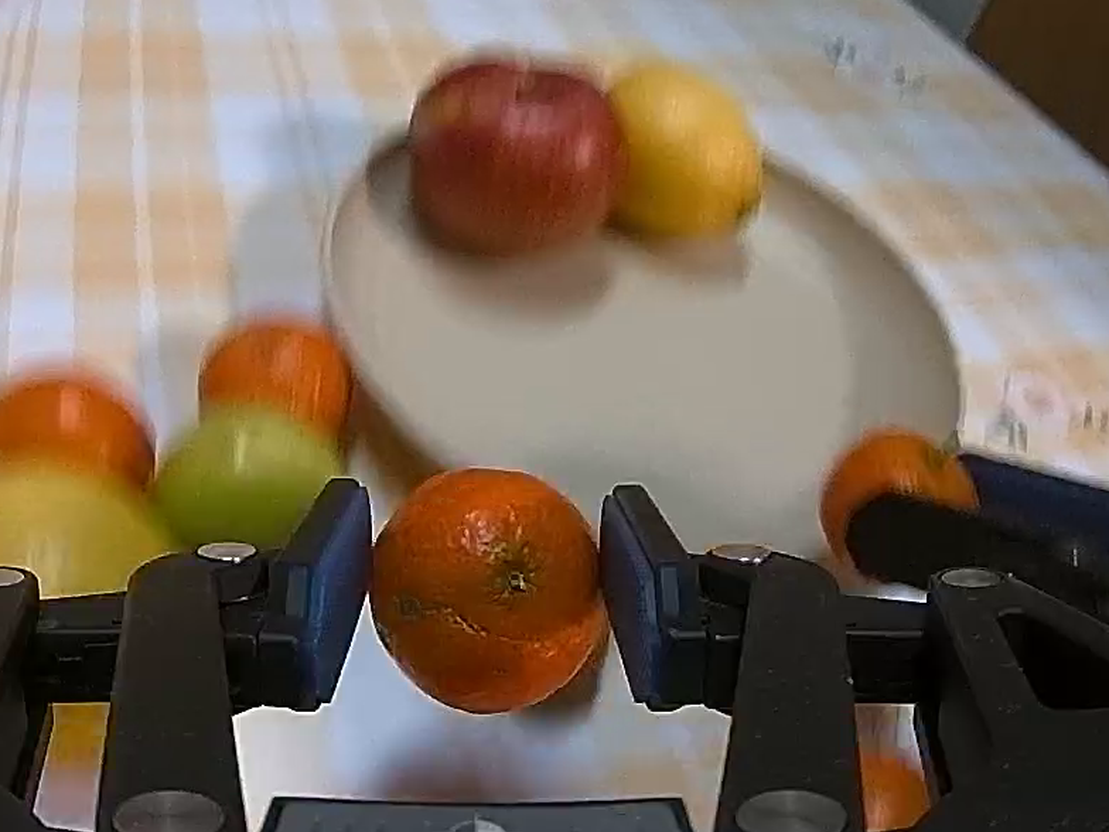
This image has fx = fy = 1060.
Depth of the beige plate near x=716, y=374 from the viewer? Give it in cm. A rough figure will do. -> Its depth is about 31 cm.
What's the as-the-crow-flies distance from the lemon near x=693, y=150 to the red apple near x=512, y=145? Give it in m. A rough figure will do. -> About 0.07 m.
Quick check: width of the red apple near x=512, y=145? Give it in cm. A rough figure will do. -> About 6 cm.
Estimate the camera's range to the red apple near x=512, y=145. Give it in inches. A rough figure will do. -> Depth: 12 in.
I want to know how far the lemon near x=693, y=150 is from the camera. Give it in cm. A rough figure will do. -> I'd say 33 cm.
